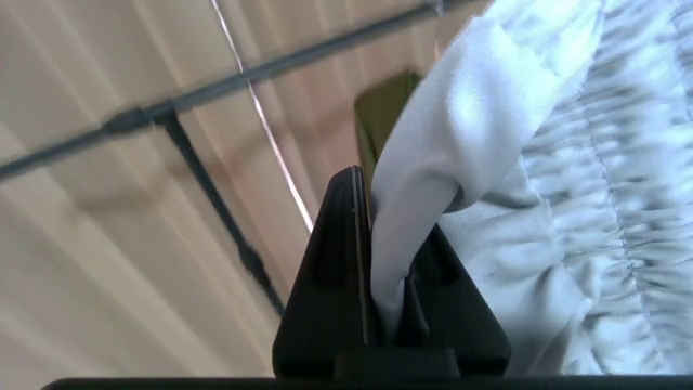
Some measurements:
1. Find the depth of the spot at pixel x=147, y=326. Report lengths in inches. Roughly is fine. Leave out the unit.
32
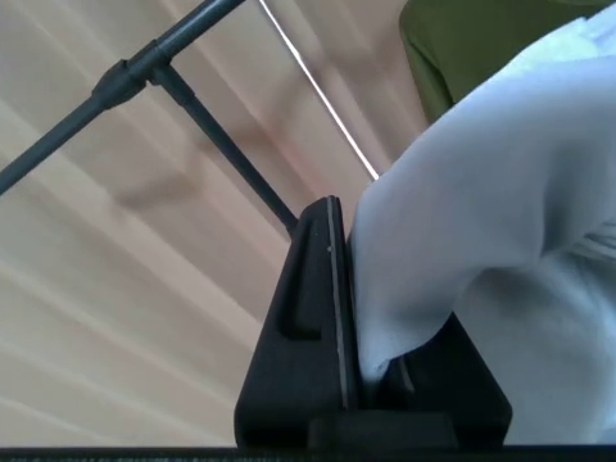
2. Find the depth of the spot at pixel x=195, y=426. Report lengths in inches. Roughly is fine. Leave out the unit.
42
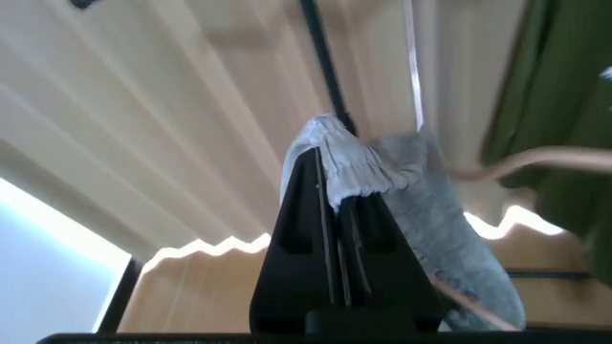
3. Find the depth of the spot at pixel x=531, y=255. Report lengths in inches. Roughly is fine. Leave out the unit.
39
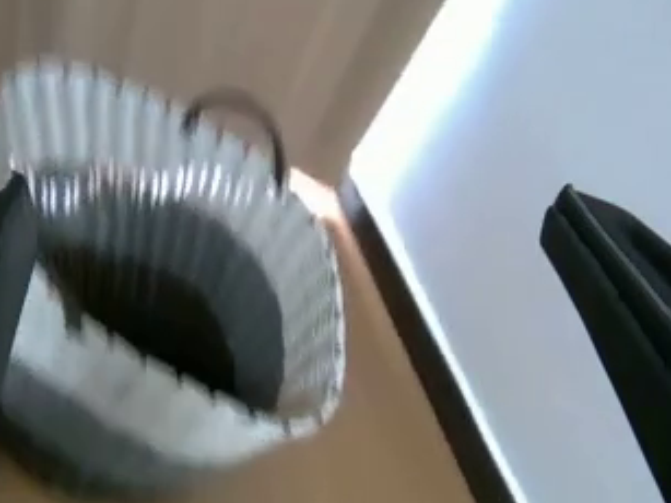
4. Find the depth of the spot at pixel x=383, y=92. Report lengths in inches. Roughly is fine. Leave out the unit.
50
